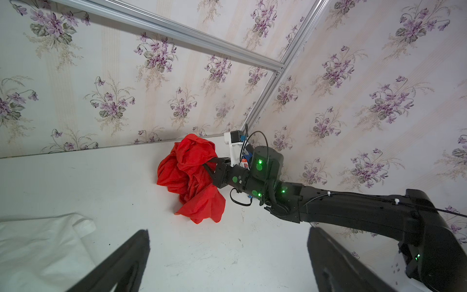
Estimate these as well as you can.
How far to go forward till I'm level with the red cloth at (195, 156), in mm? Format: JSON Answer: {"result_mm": 331}
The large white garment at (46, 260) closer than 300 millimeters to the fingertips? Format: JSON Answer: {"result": false}
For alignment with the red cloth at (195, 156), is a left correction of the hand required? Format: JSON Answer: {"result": true}
